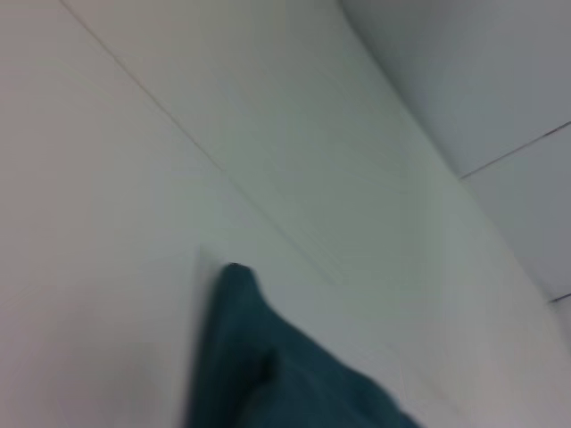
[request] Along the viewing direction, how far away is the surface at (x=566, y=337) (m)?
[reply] about 1.07 m
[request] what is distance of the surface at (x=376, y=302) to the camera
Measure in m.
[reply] about 0.42 m
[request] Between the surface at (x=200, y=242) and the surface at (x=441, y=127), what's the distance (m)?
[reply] about 0.74 m
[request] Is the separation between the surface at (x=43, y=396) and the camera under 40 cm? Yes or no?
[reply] yes
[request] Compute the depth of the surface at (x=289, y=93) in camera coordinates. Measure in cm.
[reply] about 49 cm
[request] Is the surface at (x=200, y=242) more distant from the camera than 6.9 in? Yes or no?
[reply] yes
